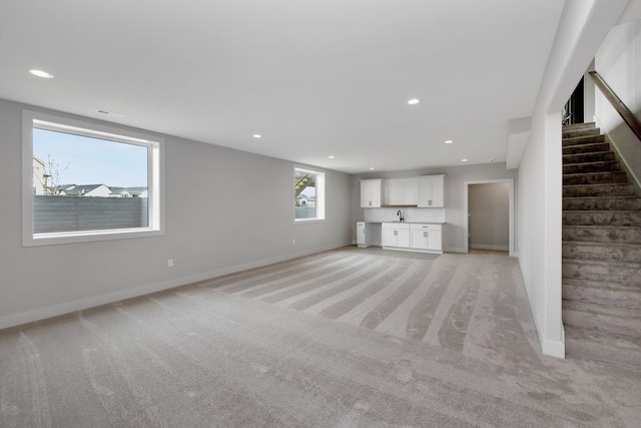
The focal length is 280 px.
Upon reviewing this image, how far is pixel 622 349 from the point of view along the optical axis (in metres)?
2.19

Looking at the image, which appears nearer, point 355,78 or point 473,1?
point 473,1

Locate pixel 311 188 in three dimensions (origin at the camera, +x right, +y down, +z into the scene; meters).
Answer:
(-0.24, -0.71, 7.86)

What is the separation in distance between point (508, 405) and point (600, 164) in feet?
11.7

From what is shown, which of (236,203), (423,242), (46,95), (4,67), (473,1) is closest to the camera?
(473,1)

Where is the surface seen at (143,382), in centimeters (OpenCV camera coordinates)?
(-127, 121, 200)

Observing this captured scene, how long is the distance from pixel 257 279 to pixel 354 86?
3.47 metres

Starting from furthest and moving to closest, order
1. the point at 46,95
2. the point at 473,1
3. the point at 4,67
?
the point at 46,95
the point at 4,67
the point at 473,1

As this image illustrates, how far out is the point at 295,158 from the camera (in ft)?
21.0

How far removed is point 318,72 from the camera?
2.39m

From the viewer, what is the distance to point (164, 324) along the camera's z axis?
9.80 ft

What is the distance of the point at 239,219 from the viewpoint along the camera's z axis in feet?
17.9

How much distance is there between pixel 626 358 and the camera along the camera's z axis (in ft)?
7.09

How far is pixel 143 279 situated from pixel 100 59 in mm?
2963

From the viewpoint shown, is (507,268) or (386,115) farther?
(507,268)

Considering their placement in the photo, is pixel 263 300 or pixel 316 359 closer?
pixel 316 359

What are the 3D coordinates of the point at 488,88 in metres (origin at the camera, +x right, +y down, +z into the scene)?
(1.64, -1.22, 2.72)

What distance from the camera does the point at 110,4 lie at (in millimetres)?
1591

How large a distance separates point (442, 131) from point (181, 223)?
4324 mm

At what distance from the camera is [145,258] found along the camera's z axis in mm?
4059

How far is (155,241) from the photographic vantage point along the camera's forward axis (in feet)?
13.7

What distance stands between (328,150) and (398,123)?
198cm

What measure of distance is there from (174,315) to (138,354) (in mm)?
855
